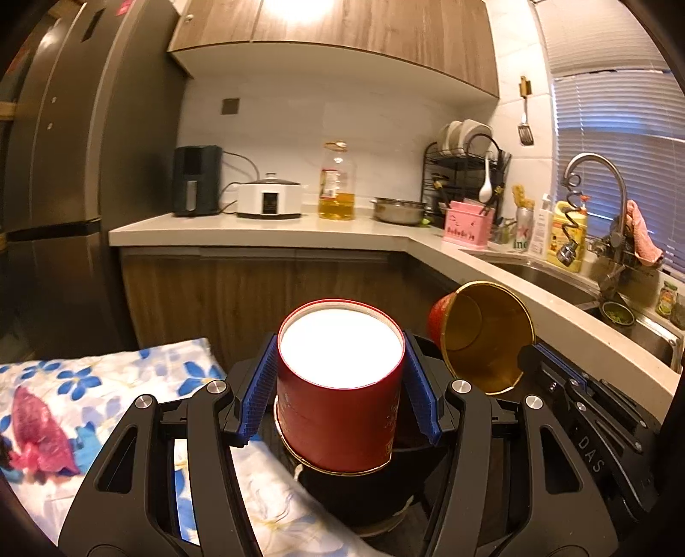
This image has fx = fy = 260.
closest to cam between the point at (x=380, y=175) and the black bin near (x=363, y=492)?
black bin near (x=363, y=492)
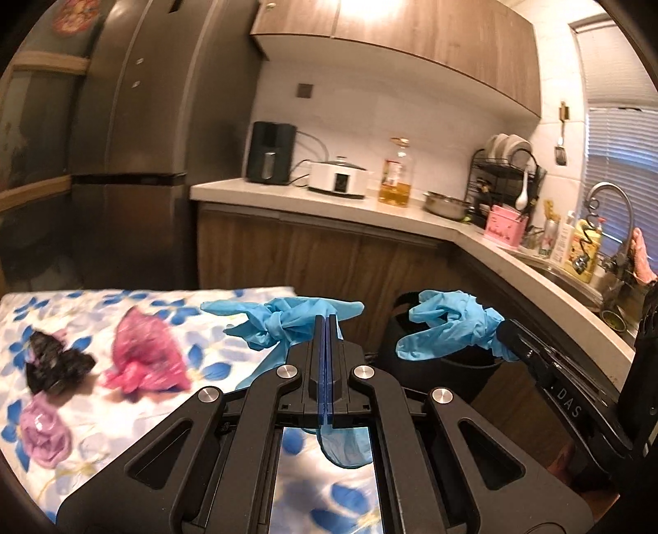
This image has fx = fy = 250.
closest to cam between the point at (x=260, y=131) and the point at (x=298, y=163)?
point at (x=260, y=131)
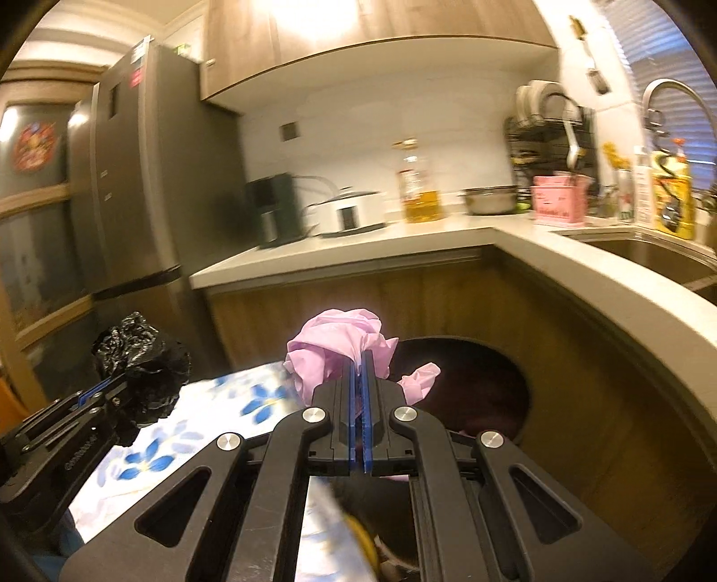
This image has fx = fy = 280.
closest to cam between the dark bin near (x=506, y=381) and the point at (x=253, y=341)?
dark bin near (x=506, y=381)
